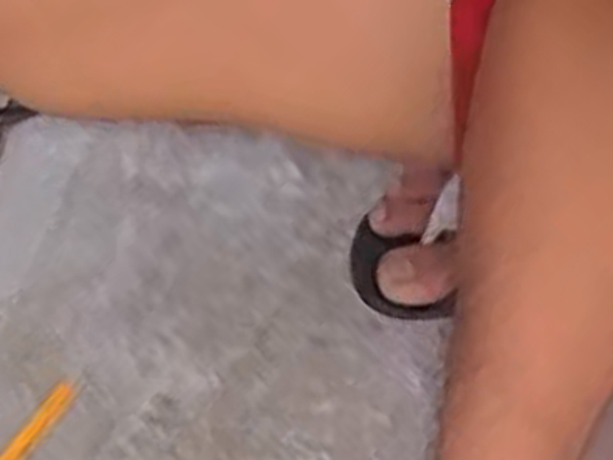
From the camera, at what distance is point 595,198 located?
1.389ft

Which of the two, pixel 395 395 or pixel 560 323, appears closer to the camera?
pixel 560 323

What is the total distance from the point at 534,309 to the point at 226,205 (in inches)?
14.14

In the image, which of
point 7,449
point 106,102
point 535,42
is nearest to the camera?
point 535,42

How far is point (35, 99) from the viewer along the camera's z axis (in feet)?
1.553

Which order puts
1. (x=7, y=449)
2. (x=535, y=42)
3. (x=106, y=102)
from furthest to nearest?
1. (x=7, y=449)
2. (x=106, y=102)
3. (x=535, y=42)

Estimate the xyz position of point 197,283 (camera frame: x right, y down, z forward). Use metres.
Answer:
(-0.066, 0.032, 0.727)

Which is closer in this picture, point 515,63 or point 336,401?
point 515,63

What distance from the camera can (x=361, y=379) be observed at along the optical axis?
674 millimetres

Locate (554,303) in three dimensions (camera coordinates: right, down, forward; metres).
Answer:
(0.087, 0.026, 0.432)

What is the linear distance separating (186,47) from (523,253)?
0.147 metres

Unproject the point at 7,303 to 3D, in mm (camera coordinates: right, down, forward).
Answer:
(-180, 44, 713)

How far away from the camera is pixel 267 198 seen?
0.762 meters

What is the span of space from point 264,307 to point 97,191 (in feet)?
0.471

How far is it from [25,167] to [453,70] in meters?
0.377

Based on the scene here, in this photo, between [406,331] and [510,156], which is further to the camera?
[406,331]

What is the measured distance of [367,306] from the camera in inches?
27.38

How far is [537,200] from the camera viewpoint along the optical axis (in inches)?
16.82

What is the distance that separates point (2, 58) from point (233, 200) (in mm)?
317

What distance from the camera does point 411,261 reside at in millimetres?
674

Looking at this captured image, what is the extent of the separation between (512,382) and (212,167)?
380 millimetres

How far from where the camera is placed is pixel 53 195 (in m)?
0.762

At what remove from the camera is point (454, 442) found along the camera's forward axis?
44.6 cm
